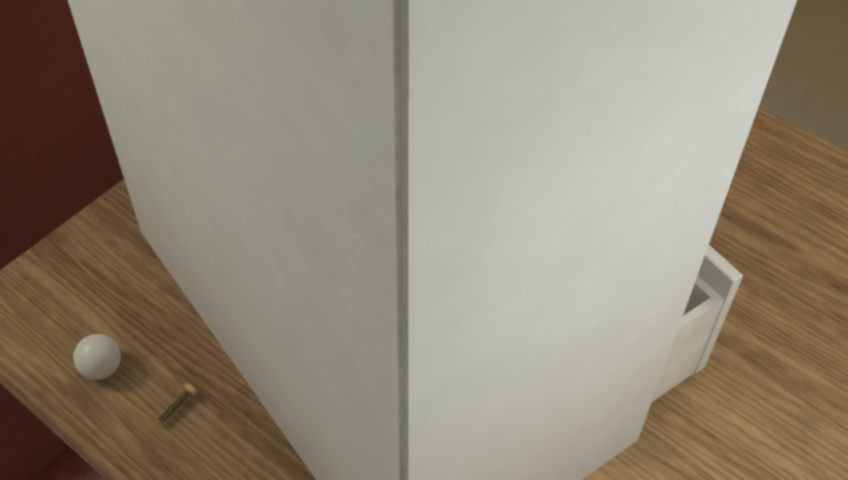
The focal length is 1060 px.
Q1. Before I do anything, I need to know how wide the ball at x=97, y=356 is.
A1. 4.1 centimetres.

Q2. what is distance of the ball at x=97, y=356 to the camera
A2. 98.4 centimetres.

